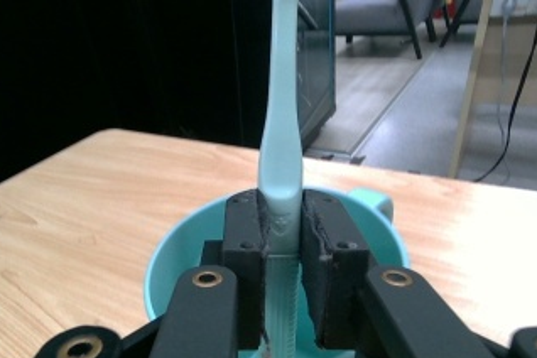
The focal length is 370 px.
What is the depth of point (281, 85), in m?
0.09
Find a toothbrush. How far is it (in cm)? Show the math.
Location: (279, 151)
Opposite edges: (258, 185), (301, 185)
Apparent size = 301 - 258 = 43 px
True size ≈ 1.0 cm
Distance = focal length * true size / apparent size = 370 * 1.0 / 43 = 8.6 cm
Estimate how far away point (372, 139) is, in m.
1.84
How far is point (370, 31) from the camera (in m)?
2.84
